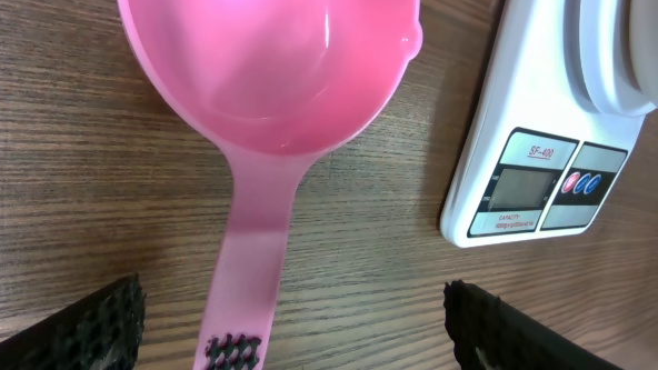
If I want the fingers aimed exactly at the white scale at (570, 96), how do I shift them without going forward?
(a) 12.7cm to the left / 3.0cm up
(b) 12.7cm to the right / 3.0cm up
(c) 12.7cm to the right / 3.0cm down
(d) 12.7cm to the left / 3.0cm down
b

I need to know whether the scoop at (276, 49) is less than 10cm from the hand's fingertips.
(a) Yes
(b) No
a

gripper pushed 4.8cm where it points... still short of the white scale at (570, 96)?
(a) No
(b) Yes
b

